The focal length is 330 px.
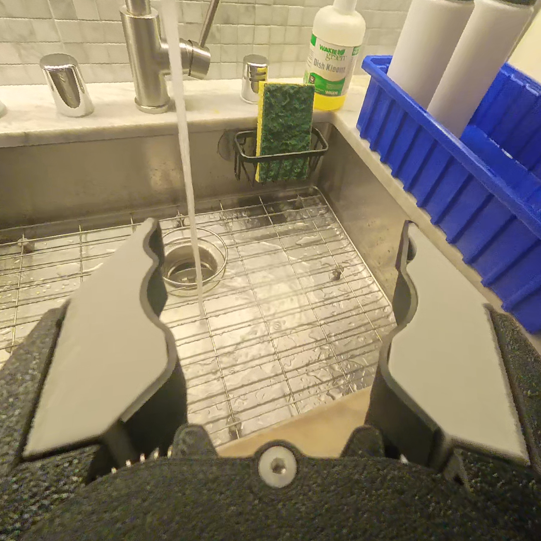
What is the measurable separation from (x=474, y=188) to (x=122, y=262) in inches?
14.58

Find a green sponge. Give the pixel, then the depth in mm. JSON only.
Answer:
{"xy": [283, 132], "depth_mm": 523}

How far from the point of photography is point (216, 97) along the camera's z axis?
0.532 meters

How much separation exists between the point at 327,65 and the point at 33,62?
1.377 feet

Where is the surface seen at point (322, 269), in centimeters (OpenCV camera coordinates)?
(9.1, -0.3, 56.9)

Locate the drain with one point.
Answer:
[188, 266]

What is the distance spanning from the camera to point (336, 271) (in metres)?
0.564

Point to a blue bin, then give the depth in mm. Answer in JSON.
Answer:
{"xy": [530, 243], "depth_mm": 298}

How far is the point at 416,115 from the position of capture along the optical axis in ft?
1.262

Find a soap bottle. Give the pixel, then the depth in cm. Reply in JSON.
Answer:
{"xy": [337, 46], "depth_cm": 46.7}

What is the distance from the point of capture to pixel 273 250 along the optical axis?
582 millimetres

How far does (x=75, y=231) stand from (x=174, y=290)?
0.635 ft

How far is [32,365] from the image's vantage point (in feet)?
0.247

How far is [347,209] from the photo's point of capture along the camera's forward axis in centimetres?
59.0

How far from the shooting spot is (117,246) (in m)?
0.545

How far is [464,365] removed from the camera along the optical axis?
0.072 metres

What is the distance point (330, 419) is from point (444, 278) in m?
0.202

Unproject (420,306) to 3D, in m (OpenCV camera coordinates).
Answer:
(0.041, 0.009, 0.088)
